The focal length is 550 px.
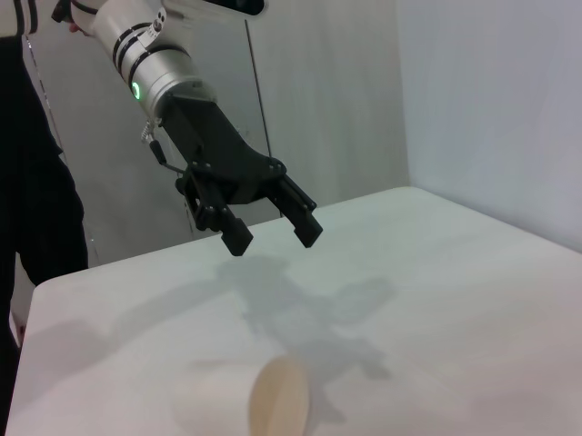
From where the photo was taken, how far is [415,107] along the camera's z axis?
2.940ft

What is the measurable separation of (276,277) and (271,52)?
47.98 inches

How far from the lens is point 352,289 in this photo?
62.8 cm

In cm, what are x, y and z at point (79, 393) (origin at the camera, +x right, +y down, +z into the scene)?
(-19.6, 15.8, 50.2)

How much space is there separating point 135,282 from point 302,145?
3.508ft

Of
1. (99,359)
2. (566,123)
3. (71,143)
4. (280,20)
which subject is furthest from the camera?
(71,143)

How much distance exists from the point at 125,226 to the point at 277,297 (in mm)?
1504

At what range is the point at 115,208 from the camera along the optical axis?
1.98 m

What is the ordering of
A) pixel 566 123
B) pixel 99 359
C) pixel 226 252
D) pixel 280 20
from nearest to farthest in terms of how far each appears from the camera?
pixel 99 359 < pixel 566 123 < pixel 226 252 < pixel 280 20

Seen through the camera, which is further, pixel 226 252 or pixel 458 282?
pixel 226 252

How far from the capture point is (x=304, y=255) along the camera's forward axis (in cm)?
73.2

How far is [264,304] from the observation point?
61.7 cm

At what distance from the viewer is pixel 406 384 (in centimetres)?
45.8

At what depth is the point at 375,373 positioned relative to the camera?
47.6 centimetres

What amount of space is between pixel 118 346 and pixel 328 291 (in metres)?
0.23

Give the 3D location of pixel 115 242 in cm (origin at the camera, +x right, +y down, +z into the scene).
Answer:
(-66.4, 8.6, 201.9)

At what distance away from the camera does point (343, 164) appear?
145.8 centimetres

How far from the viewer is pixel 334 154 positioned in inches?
58.82

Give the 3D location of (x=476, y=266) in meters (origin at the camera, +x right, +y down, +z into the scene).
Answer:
(0.209, 0.055, 0.645)

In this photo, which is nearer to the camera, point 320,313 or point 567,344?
point 567,344

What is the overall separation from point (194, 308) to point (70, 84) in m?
1.43

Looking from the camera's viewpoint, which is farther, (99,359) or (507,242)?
(507,242)

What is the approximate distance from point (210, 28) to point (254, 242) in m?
1.28
